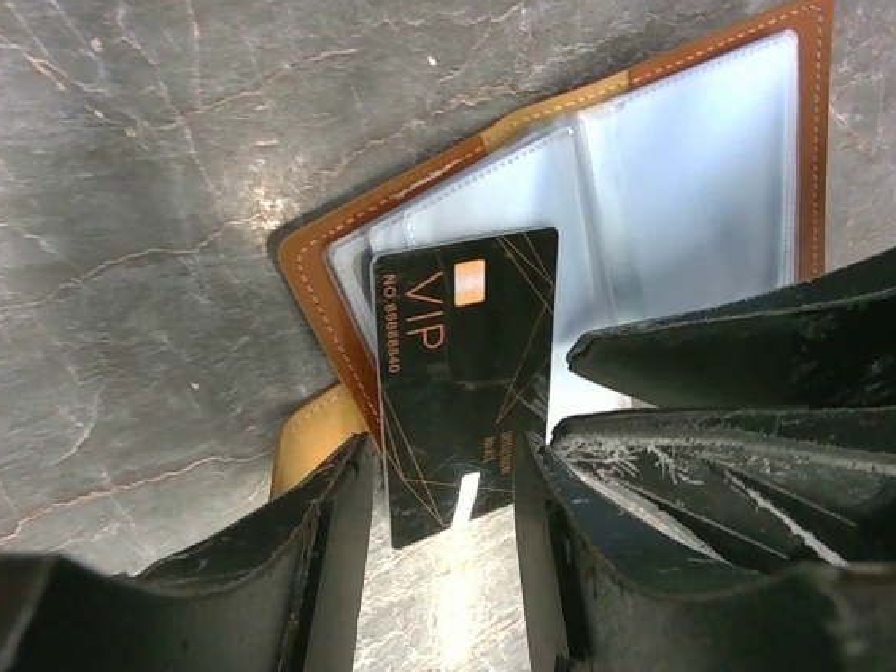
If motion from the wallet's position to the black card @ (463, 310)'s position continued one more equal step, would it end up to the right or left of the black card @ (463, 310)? left
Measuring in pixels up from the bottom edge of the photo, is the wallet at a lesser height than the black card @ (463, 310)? no
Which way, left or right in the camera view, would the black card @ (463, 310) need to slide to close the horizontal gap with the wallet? right
